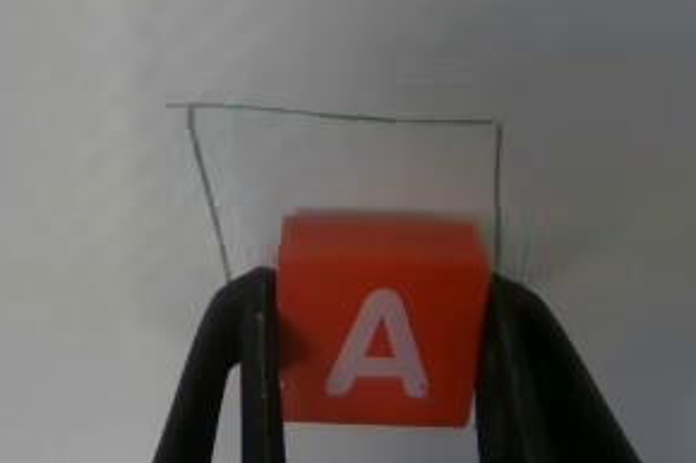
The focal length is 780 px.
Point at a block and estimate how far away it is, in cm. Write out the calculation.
Position in the image: (380, 272)
Endpoints: (279, 315), (480, 323)
Apparent size = sqrt((480 - 279)^2 + (323 - 315)^2) = 201 px
True size: about 2.9 cm
Distance from the camera = focal length * true size / apparent size = 780 * 2.9 / 201 = 11.3 cm
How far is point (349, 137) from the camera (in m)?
0.122
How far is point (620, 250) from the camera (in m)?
0.126
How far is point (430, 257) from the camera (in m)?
0.107
